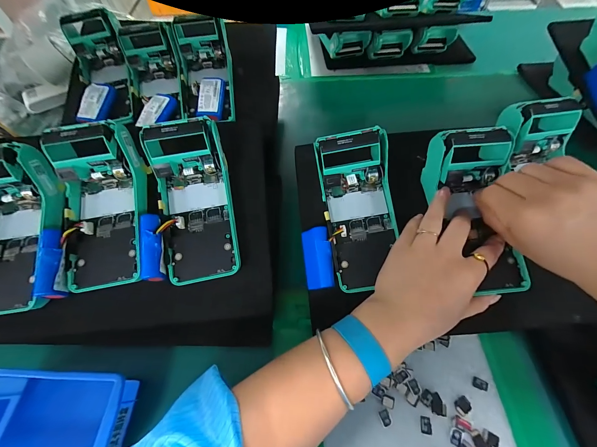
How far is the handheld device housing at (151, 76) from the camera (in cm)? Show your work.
Edge pixels: (144, 21), (172, 119)
Physical size ≈ 15.7 cm
Apparent size = √((172 − 144)² + (119 − 21)²) = 102 px
Focal length ≈ 260 px
Distance from the camera = focal length × physical size ÷ apparent size = 260 × 15.7 ÷ 102 = 40.0 cm
